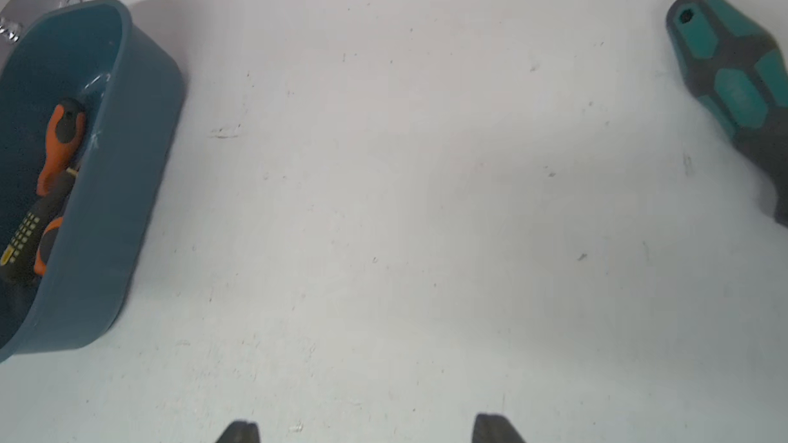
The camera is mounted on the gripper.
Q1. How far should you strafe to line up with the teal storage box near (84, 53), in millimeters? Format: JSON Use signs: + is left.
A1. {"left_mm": 232}

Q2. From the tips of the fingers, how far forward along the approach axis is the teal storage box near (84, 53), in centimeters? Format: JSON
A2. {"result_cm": 33.2}

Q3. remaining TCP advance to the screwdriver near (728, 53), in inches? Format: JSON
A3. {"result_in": 4.3}

